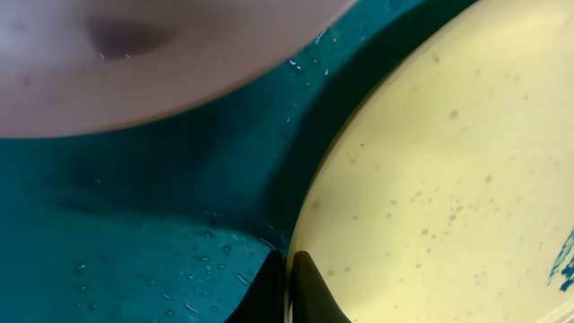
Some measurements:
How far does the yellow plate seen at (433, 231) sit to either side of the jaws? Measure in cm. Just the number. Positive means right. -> 5.8
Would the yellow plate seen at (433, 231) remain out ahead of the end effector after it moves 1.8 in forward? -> No.
